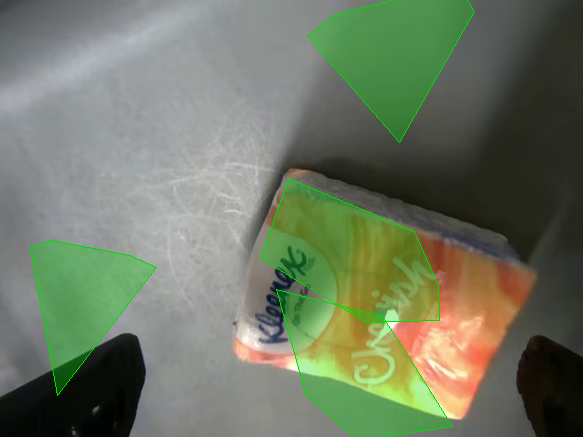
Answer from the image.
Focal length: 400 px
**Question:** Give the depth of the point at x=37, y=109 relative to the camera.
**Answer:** approximately 13.1 cm

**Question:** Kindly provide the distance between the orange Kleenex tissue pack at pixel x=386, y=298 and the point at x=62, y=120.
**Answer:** approximately 11.3 cm

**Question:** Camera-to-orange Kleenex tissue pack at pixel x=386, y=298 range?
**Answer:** approximately 10.2 cm

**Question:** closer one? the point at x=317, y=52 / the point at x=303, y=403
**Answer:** the point at x=317, y=52

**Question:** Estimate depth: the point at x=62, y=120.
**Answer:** approximately 13.0 cm

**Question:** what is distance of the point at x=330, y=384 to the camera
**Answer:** approximately 14.2 cm

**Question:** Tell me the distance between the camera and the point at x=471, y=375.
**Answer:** approximately 10.3 cm

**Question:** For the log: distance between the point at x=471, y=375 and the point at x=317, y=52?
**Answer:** approximately 10.0 cm

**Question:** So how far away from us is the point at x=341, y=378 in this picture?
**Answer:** approximately 11.2 cm

